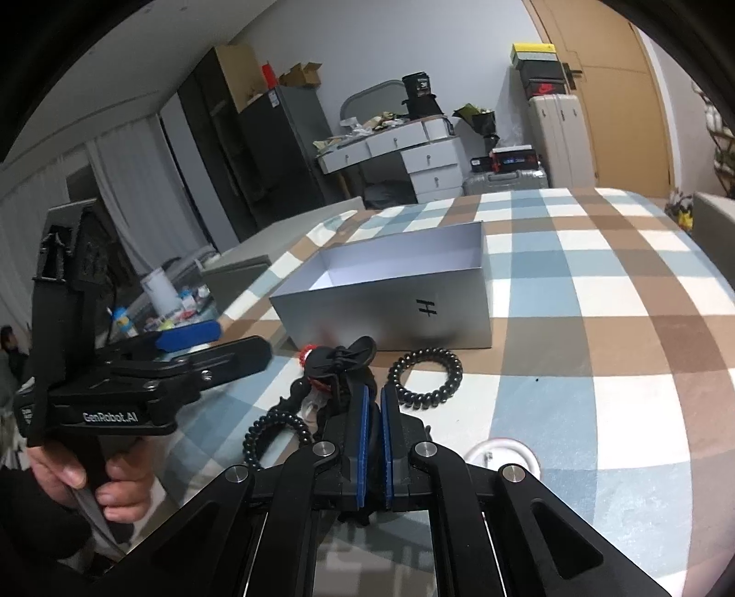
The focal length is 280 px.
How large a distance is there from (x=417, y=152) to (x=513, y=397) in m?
1.742

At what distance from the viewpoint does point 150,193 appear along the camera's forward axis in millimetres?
2270

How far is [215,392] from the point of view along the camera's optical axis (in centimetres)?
26.1

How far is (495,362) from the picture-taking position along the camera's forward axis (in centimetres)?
18.0

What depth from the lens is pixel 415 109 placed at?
1.391 metres

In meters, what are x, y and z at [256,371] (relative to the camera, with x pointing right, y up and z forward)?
(-0.060, -0.026, 0.132)

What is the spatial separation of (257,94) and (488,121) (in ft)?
6.005

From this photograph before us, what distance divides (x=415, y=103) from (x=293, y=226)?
1339 millimetres

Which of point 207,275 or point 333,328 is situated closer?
point 333,328

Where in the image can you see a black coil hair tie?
(425, 378)

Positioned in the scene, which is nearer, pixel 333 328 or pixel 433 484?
pixel 433 484

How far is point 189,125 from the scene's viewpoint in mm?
1949

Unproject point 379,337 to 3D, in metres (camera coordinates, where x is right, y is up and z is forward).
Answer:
(0.004, -0.015, 0.226)

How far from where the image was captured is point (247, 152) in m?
2.028

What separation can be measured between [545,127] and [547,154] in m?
0.161

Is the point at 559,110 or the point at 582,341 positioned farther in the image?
the point at 559,110

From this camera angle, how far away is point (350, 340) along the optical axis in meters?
0.243

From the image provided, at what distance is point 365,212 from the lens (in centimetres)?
67.0
